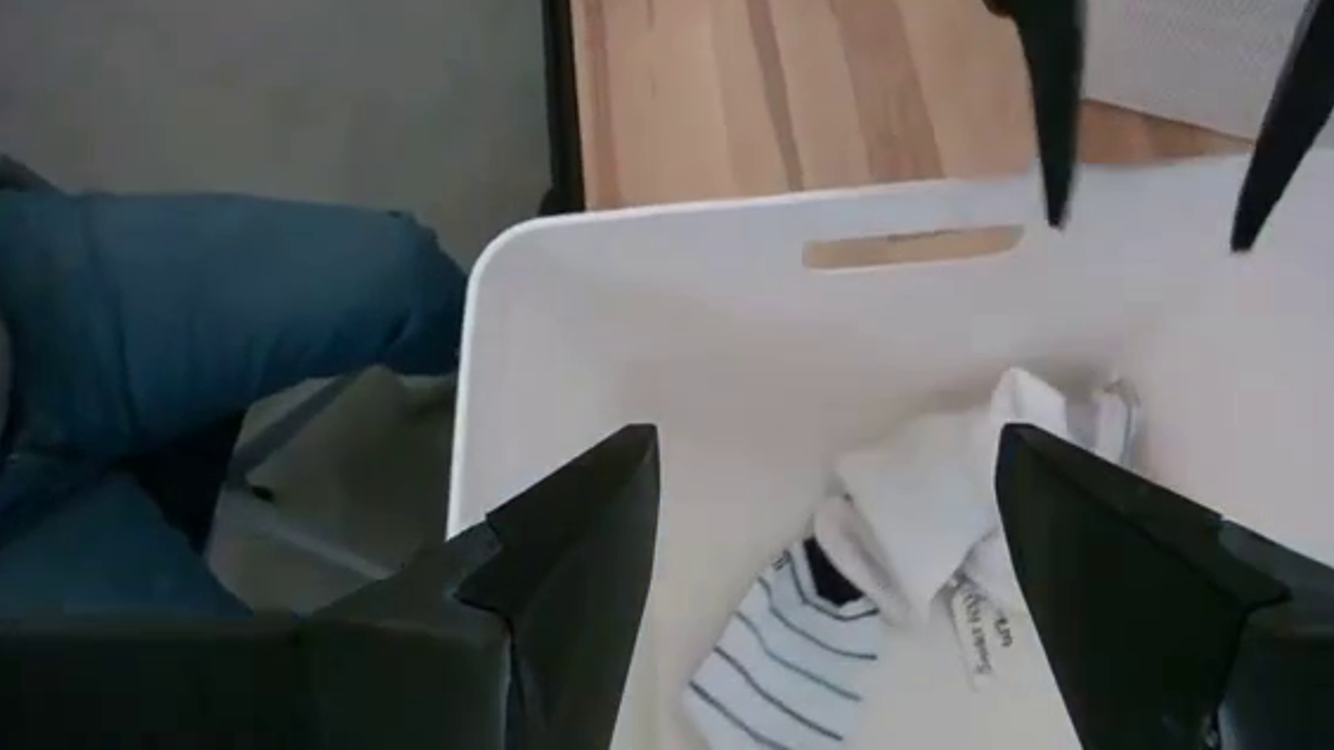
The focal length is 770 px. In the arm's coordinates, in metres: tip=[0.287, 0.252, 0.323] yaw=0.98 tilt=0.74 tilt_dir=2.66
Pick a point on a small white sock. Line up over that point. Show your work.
Small white sock: pixel (774, 689)
Where the gripper would land: (831, 583)
Offset right in the image ≈ -0.030 m
Offset up in the image ≈ -0.052 m
Image right, in the arm's axes = (cos(yaw), sin(yaw)) = (cos(0.98), sin(0.98)) = (0.557, 0.830)
Image up, in the arm's axes = (-sin(yaw), cos(yaw)) = (-0.830, 0.557)
Move = offset right × image right + offset up × image up = -0.030 × (0.557, 0.830) + (-0.052) × (-0.830, 0.557) = (0.026, -0.054) m
Goal = tip + move = (0.287, 0.252) + (0.026, -0.054) = (0.313, 0.198) m
Length of the move = √(0.026² + (-0.054)²) = 0.060 m
Lined up to begin with (within 0.02 m)? 0.060 ≥ 0.02, so no
